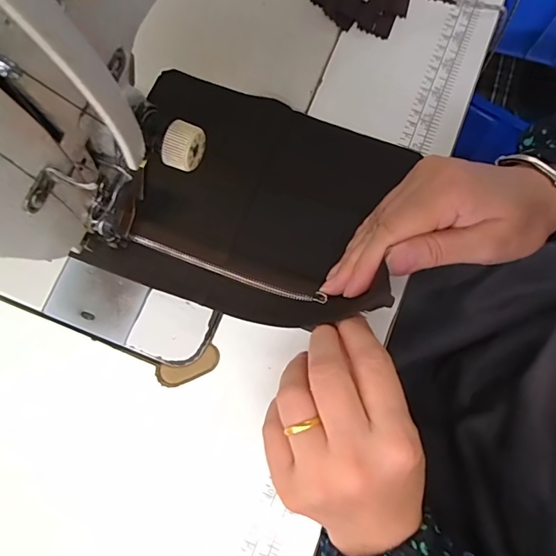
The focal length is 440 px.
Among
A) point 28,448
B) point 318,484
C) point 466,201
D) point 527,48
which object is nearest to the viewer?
point 318,484

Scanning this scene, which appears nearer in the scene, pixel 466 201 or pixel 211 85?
pixel 466 201

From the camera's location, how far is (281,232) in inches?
12.08

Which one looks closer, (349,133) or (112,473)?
(349,133)

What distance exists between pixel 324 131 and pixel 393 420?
21.7 centimetres

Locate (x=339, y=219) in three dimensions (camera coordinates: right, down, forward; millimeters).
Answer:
(43, -41, 306)

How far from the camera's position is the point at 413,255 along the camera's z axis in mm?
246

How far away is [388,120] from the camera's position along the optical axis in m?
0.325

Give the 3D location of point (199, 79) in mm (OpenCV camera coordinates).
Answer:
(-61, -154, 340)

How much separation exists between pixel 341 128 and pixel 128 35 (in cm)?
19.0

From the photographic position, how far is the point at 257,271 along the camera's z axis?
0.305 m

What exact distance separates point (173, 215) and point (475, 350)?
0.318m

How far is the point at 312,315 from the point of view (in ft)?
0.898

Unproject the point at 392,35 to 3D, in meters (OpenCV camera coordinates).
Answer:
(0.089, -0.189, 0.342)

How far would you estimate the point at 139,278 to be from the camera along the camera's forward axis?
12.03 inches

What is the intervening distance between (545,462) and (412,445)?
18.4 cm

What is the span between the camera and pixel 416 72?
1.095 feet

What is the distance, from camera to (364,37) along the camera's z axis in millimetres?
342

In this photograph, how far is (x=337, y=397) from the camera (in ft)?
0.699

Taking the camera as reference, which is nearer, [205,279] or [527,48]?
[205,279]

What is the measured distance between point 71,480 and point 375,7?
466mm

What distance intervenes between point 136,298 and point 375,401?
18.0 centimetres

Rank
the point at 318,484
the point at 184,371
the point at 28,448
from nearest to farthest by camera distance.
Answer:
the point at 318,484
the point at 184,371
the point at 28,448
